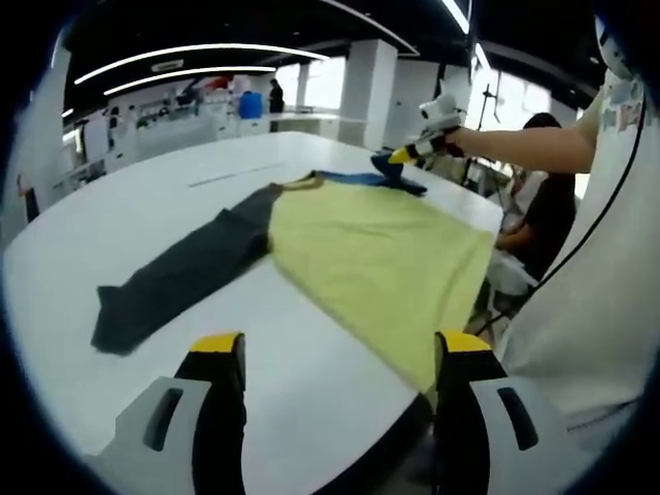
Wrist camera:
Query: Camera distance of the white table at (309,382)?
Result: 156 millimetres.
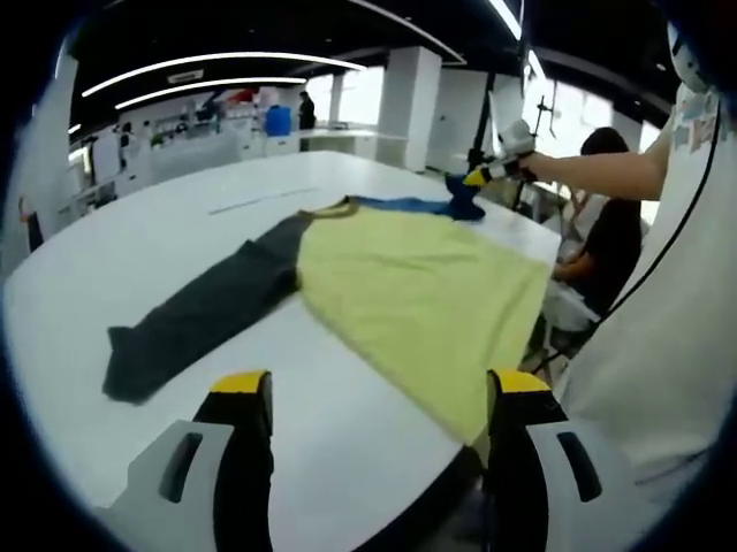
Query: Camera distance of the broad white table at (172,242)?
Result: 331 millimetres.
